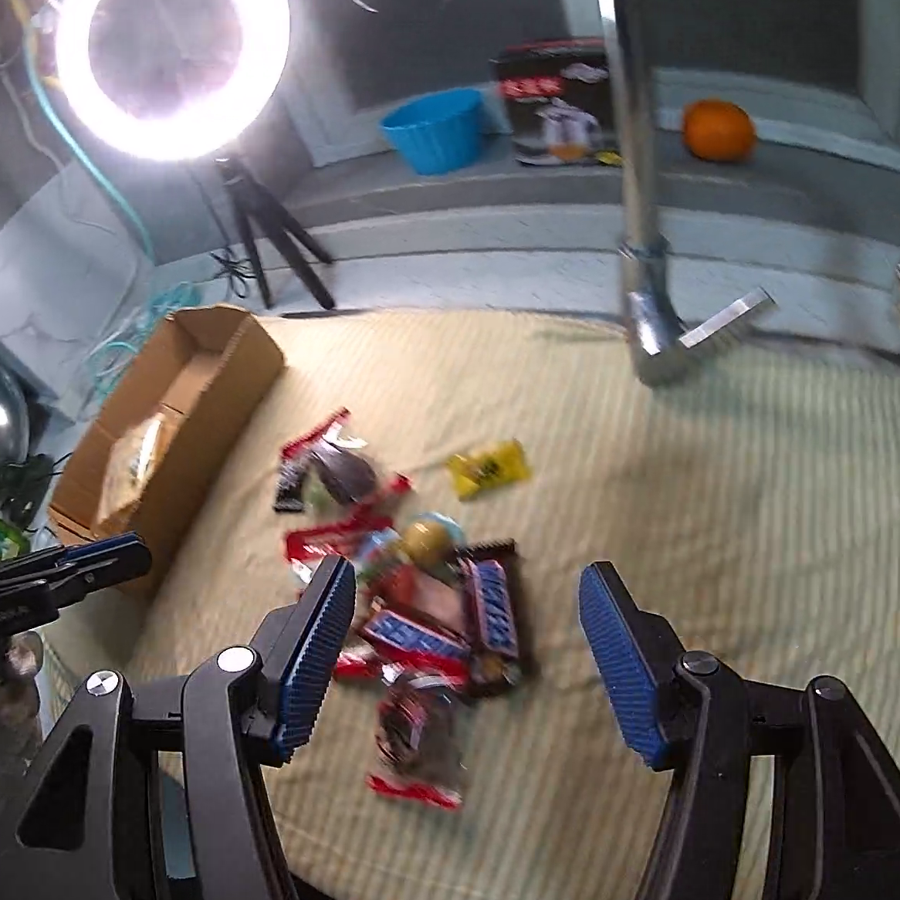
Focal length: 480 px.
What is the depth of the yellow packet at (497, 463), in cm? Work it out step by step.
Real size ≈ 4.7 cm
Edges: (452, 479), (524, 455)
Size in pixels = √((524 − 452)² + (479 − 455)²) = 76 px
Depth = focal length × real size / size in pixels = 480 × 4.7 / 76 = 29.7 cm
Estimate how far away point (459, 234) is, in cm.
47.5
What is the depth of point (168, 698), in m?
0.064
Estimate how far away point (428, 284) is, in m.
0.479
